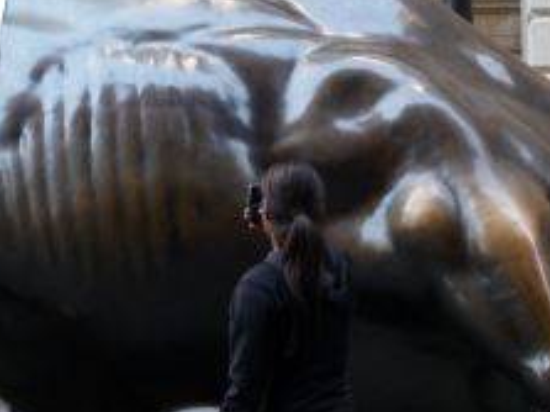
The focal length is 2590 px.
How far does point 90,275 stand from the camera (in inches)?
311

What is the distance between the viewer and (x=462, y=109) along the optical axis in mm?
7987

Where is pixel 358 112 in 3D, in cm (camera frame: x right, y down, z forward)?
(25, -28, 788)

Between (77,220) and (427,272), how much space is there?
1074 mm

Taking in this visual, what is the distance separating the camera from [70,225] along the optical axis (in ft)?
25.9

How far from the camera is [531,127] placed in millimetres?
8232

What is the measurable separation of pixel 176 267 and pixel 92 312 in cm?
31

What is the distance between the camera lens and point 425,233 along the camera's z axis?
306 inches

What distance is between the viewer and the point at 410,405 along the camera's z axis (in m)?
8.03

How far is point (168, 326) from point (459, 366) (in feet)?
2.95

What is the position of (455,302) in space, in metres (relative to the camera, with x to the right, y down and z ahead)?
(0.54, 0.29, 7.81)

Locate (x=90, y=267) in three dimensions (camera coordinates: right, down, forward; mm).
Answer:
(-564, 188, 7889)

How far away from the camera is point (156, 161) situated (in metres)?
7.88

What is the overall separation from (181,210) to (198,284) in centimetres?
23

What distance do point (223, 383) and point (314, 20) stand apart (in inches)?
47.4

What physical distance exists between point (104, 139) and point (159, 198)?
0.25m

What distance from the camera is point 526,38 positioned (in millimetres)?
23374

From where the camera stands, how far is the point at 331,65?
7.96 m
